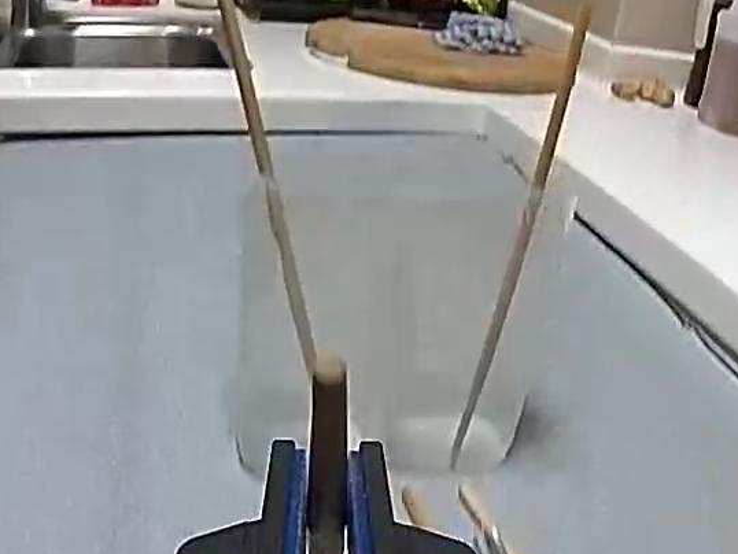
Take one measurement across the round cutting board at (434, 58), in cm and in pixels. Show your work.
Real size ≈ 31.6 cm
Edge pixels: (308, 40), (560, 77)
Apparent size = √((560 − 308)² + (77 − 40)²) = 255 px
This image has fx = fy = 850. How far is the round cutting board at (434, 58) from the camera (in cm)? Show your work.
Distance from the camera = focal length × real size / apparent size = 850 × 31.6 / 255 = 105.3 cm
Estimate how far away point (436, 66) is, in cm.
94.5
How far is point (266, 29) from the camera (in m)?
1.160
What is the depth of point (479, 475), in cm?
41.6
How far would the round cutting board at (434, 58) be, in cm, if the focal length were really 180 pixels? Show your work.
Distance from the camera = focal length × real size / apparent size = 180 × 31.6 / 255 = 22.3 cm
